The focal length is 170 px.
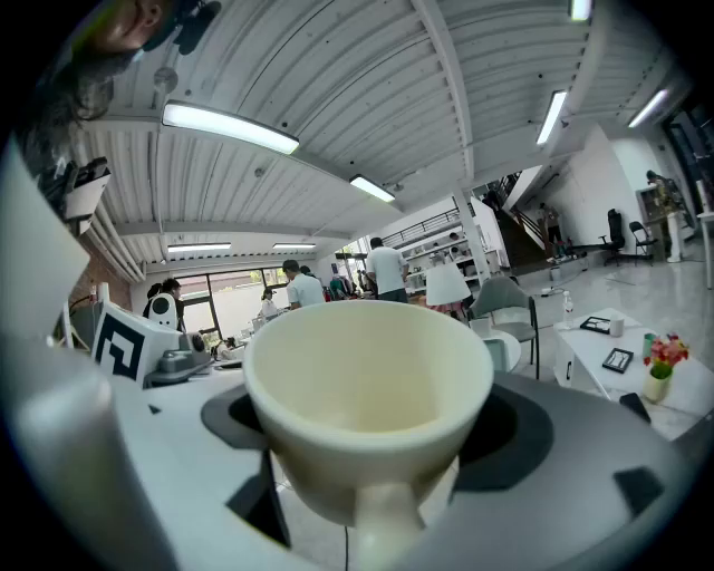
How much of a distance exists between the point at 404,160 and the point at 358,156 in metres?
0.827

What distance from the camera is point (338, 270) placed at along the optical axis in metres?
5.010

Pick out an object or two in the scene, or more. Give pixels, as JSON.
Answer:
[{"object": "cup", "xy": [368, 402]}]

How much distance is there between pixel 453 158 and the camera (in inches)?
98.00

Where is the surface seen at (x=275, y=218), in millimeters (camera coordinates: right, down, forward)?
(-1753, -1359, 3114)

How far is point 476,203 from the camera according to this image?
4.710 metres

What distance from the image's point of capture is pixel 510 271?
159.54 inches

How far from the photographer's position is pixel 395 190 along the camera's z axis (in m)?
2.734

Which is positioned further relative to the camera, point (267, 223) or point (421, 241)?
point (421, 241)

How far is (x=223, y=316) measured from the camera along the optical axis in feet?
12.332

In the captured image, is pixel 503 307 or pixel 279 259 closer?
pixel 503 307

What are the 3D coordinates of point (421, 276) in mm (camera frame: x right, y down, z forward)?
(1510, -207, 4076)

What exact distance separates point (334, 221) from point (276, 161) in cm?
222.6

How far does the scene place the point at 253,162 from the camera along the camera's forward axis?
163.2cm

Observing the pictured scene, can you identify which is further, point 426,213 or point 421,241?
point 426,213

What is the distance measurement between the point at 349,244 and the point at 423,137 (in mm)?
3305

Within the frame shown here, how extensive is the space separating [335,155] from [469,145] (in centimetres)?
208.1

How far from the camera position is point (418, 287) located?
4080mm
